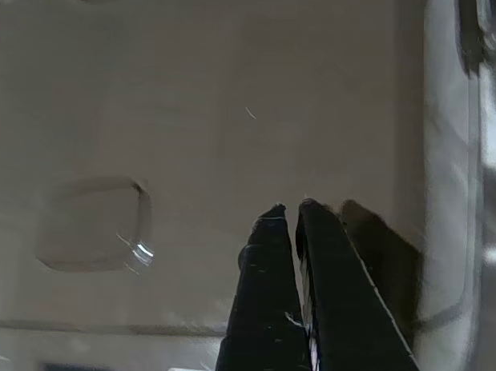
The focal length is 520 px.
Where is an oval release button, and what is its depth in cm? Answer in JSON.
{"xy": [94, 224], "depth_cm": 19.0}
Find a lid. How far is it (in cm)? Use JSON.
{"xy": [226, 114], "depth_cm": 17.2}
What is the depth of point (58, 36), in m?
0.225
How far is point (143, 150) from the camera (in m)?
0.186
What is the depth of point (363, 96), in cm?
14.8
